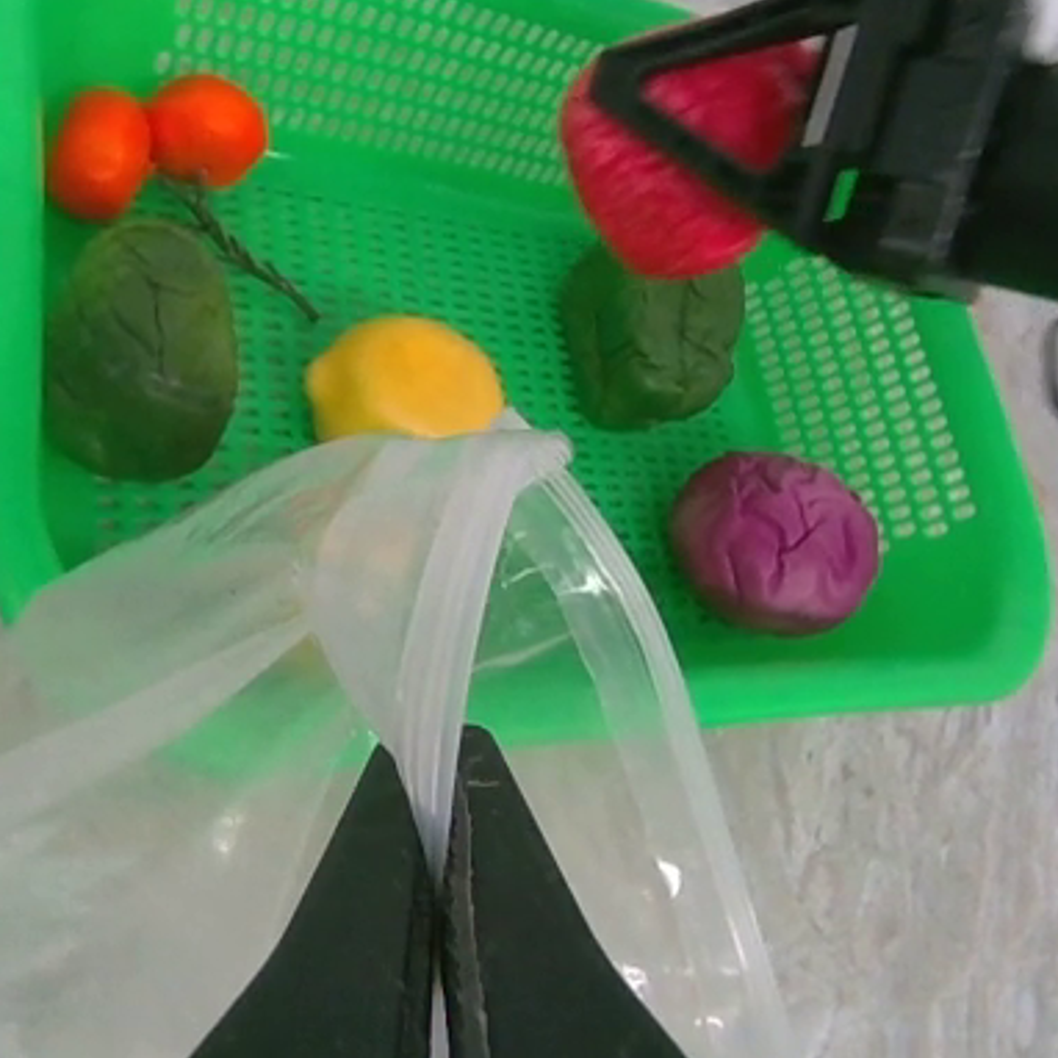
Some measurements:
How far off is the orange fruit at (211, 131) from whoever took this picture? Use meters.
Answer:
About 0.353 m.
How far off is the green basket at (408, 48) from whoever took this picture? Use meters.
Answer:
About 0.381 m.
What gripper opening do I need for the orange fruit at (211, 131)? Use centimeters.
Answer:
About 3.7 cm across.
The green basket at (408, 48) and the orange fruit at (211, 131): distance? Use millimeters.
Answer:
About 79 mm apart.
